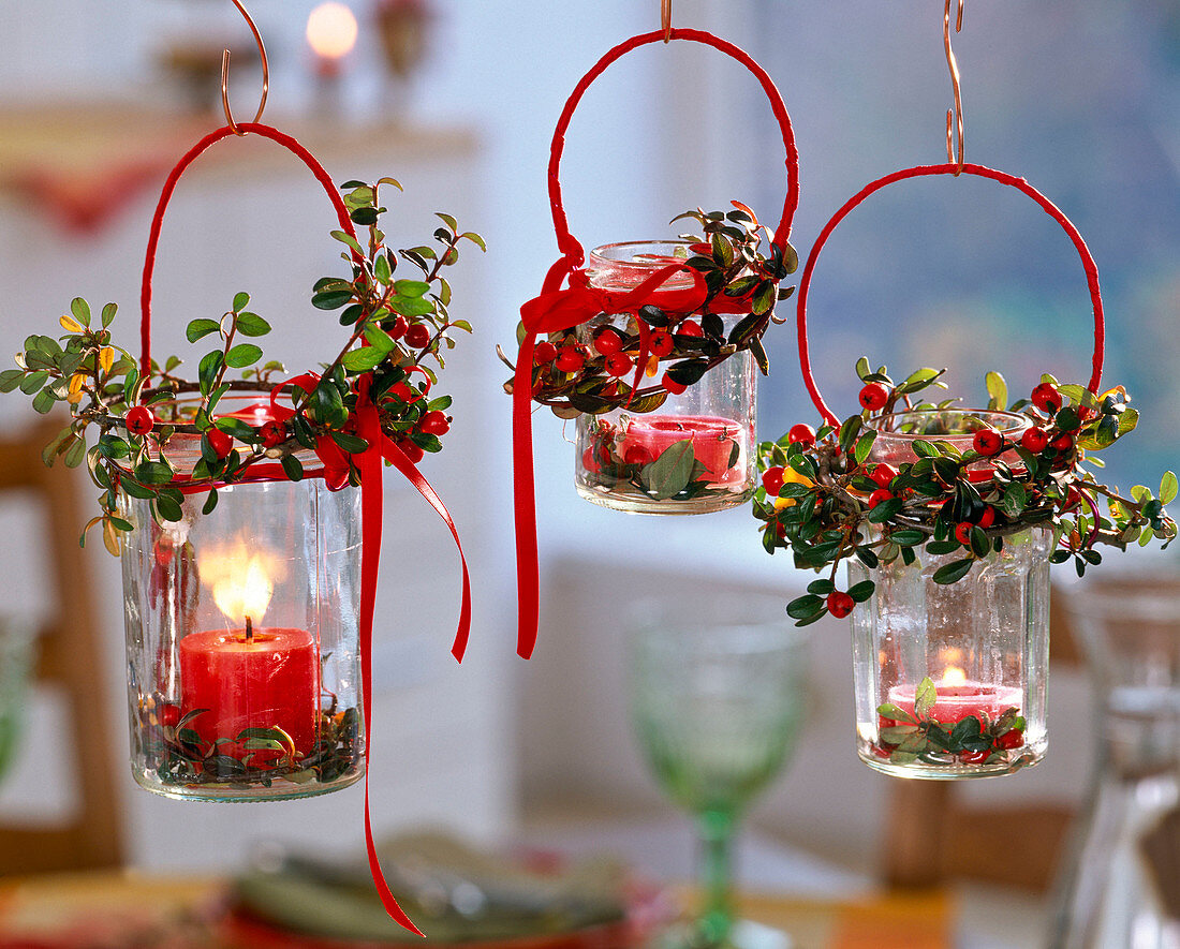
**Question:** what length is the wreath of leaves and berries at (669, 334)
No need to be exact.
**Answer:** Approx. 84 millimeters.

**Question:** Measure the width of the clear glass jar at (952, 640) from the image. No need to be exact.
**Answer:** Approx. 57 millimeters.

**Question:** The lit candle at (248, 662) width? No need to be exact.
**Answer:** Approx. 40 millimeters.

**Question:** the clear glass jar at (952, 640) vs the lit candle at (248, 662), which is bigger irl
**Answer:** The clear glass jar.

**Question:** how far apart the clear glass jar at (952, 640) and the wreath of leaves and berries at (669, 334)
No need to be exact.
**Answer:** Approx. 123 millimeters.

